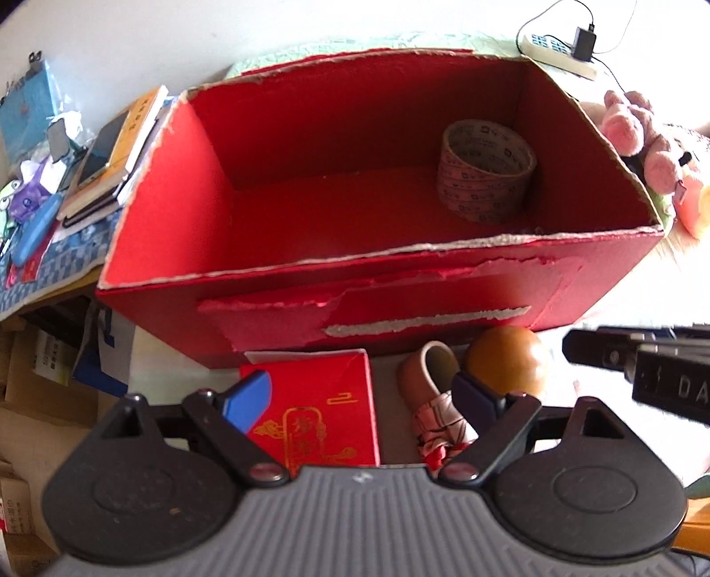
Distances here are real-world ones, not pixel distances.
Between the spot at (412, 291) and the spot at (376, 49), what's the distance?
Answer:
roughly 7.7 inches
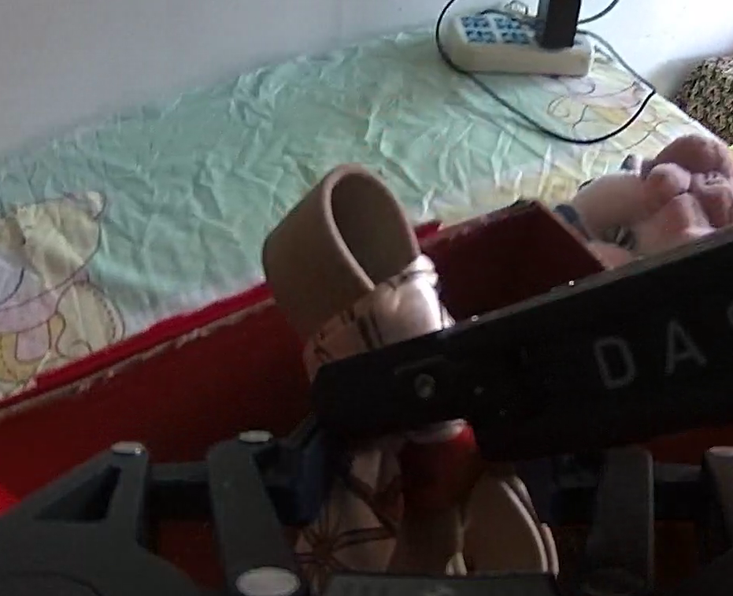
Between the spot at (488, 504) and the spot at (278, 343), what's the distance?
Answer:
roughly 4.7 inches
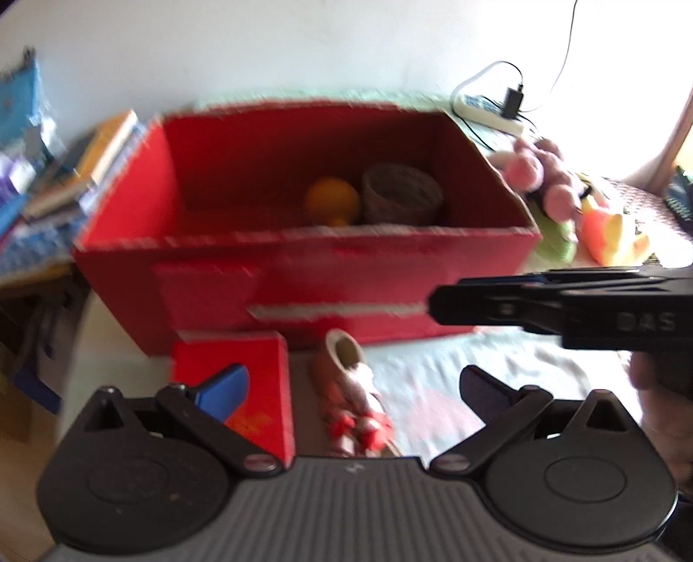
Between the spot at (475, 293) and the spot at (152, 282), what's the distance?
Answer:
roughly 6.8 inches
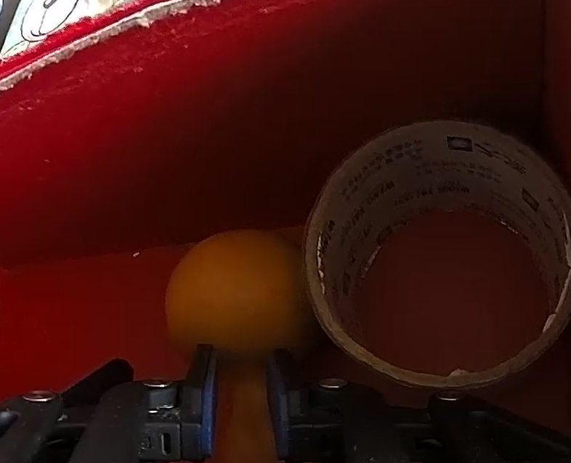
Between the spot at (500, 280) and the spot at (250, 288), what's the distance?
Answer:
roughly 3.8 inches
